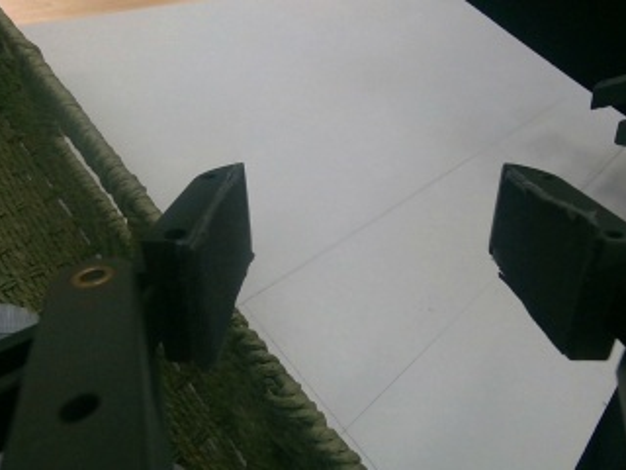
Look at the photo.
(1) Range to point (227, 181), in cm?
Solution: Maybe 10.2 cm.
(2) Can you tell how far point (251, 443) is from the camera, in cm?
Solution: Estimated at 16.6 cm.
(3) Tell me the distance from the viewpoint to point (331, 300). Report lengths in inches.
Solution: Point (331, 300) sits about 10.7 in away.
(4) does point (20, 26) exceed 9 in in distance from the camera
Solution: Yes.
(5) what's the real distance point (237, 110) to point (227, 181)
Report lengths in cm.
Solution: About 27.3 cm apart.
